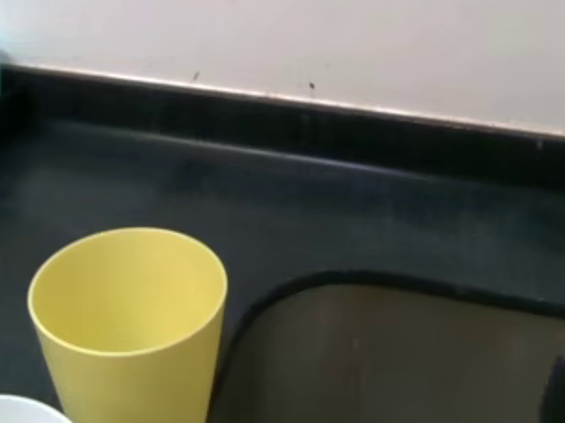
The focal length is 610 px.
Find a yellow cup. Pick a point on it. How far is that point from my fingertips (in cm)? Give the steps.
Where the fingertips would meet: pixel (249, 375), depth ≈ 9.7 cm
Yellow cup: pixel (127, 291), depth ≈ 27.2 cm
Forward = object depth − fingertip depth = 27.2 − 9.7 = 17.5 cm
Right of the fingertips ≈ -5.3 cm
Down from the fingertips ≈ 2.5 cm
Total distance = √(forward² + right² + down²) = √(17.5² + (-5.3)² + 2.5²) = 18.5 cm
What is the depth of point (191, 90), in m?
0.52
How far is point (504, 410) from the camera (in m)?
0.30
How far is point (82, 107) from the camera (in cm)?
54.7
